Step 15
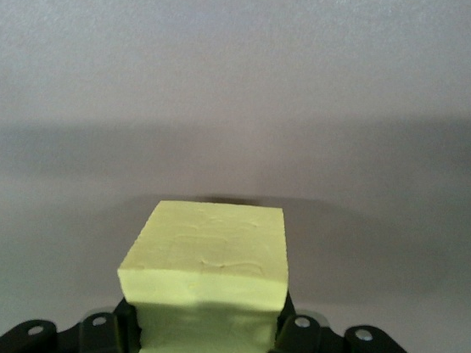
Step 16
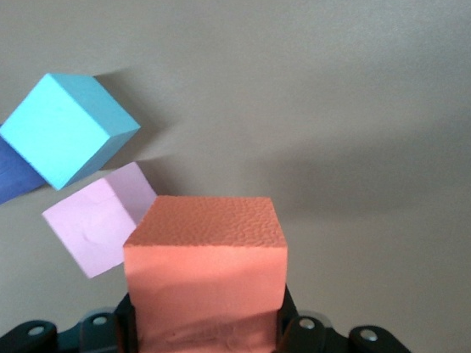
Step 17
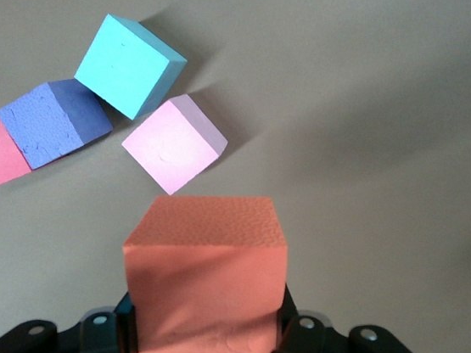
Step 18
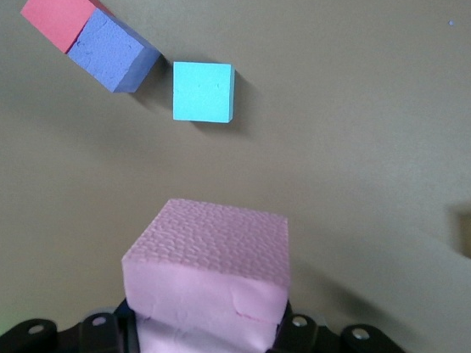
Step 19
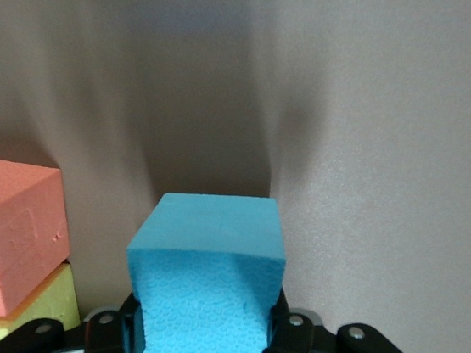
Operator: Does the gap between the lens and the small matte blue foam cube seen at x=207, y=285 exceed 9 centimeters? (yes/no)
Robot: Yes.
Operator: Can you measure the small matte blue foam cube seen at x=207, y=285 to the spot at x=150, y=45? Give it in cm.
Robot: 12.1 centimeters.
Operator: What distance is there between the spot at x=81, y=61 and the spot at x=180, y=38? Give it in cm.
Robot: 5.6 centimeters.
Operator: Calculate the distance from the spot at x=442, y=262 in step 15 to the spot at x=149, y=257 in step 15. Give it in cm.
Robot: 18.5 centimeters.
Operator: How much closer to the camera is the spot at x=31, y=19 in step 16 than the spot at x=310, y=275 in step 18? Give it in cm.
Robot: 18.2 centimeters.
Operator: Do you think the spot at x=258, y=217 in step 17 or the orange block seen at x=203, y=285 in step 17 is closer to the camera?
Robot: The orange block seen at x=203, y=285 in step 17.
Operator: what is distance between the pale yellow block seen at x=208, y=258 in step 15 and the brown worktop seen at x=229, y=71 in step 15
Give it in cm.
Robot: 10.1 centimeters.
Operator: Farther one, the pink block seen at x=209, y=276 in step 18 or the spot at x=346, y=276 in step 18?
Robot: The spot at x=346, y=276 in step 18.
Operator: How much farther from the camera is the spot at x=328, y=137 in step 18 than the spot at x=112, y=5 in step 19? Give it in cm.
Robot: 24.1 centimeters.
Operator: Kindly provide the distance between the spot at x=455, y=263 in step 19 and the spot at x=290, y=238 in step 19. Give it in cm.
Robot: 9.6 centimeters.
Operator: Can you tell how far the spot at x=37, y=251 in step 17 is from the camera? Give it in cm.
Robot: 40.3 centimeters.
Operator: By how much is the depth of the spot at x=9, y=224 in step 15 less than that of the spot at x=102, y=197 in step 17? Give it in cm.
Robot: 15.8 centimeters.
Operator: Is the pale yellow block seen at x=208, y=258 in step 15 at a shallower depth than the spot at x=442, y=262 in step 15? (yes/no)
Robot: Yes.
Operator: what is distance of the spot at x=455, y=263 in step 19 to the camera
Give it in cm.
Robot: 18.9 centimeters.
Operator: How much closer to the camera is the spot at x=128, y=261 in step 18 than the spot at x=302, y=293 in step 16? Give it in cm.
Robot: 19.9 centimeters.
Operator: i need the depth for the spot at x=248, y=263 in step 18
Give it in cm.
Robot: 11.3 centimeters.
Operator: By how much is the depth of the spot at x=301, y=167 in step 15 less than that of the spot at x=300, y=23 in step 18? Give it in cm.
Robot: 18.5 centimeters.
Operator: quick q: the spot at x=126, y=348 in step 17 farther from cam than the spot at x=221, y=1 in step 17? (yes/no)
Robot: No.
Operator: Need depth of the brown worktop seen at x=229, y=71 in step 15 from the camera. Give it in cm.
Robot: 17.4 centimeters.
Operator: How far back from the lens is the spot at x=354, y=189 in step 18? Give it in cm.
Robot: 41.6 centimeters.
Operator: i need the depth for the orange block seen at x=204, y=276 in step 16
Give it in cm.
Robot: 12.1 centimeters.
